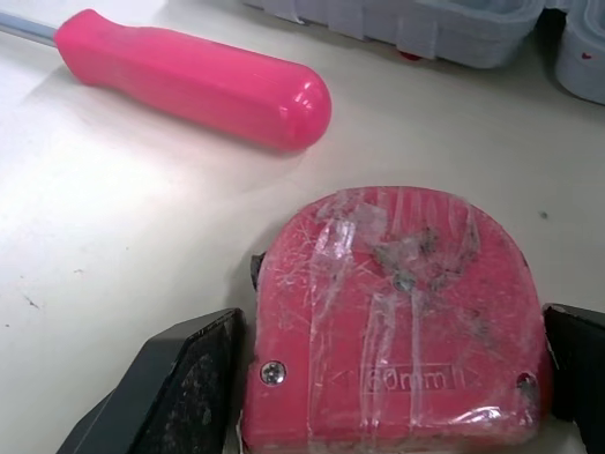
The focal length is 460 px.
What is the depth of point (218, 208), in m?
0.121
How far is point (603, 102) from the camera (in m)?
0.137
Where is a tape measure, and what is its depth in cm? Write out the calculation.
Pixel: (398, 324)
Opposite edges: (254, 335), (539, 305)
Span in the image = sqrt((539 - 254)^2 + (335 - 305)^2) = 287 px
Real span ≈ 5.5 cm
Depth = focal length * real span / span in the image = 460 * 5.5 / 287 = 8.8 cm
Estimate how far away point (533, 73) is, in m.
0.146
